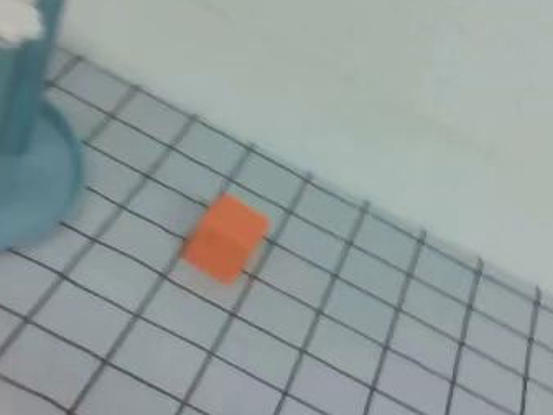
What depth does the camera see the orange cube at? Roughly is fine. Answer: 24 inches
The orange cube less wide than 0.7 inches? Answer: no
